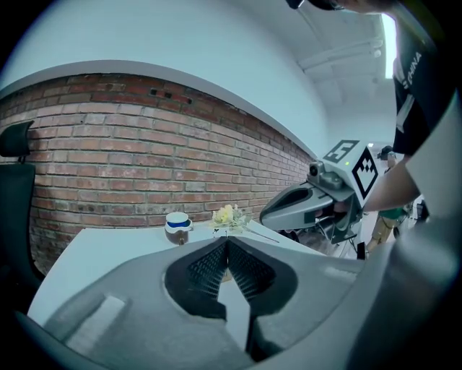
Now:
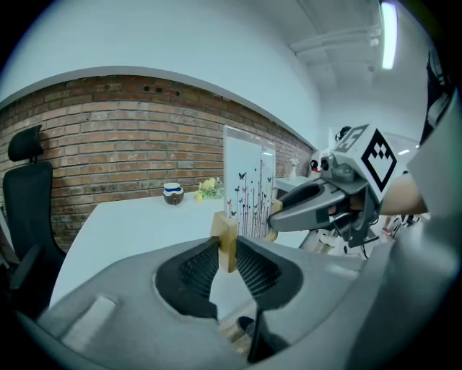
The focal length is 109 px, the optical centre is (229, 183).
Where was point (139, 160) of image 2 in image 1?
[137, 178]
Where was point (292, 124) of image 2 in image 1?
[307, 142]
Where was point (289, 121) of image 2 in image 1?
[303, 139]
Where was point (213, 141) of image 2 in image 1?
[228, 159]
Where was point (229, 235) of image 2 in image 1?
moved
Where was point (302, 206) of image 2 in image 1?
moved
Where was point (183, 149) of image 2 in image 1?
[193, 167]
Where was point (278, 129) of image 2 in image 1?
[292, 147]
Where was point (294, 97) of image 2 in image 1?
[307, 113]
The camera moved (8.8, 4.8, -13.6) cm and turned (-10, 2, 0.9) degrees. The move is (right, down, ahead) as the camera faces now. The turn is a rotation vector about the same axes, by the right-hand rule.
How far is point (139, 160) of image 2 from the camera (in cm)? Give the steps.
Match in image 1: (137, 178)
Lens distortion: too large to triangulate
Depth ≈ 52.9 cm
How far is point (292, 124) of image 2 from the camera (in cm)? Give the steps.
Match in image 1: (307, 142)
Lens distortion: too large to triangulate
Depth ≈ 116.8 cm
